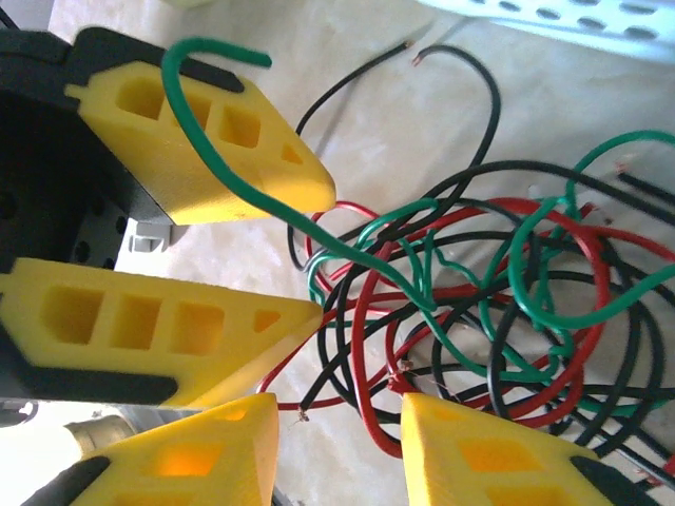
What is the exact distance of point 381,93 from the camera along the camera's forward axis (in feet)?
0.676

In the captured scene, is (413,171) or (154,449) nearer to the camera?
(154,449)

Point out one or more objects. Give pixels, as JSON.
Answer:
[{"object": "cables", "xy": [475, 306]}]

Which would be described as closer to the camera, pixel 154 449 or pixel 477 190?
pixel 154 449

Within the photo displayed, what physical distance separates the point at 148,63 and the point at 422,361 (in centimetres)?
14.8

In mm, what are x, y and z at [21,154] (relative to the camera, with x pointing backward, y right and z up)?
(-101, -78, 25)

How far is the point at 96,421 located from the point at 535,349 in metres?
0.314

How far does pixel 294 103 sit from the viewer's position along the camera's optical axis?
0.241 meters

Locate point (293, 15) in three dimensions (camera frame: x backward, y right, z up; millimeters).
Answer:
(-247, -26, 145)

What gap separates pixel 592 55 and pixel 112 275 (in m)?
0.173

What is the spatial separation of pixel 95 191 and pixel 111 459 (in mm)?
92

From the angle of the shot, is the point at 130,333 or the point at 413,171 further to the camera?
the point at 413,171

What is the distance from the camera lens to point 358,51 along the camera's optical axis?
0.216 metres

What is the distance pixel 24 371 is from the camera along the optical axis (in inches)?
2.84

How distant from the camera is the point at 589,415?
0.141m

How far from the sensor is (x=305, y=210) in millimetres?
122

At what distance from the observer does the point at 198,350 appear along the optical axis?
0.087m

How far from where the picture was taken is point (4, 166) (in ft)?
0.318
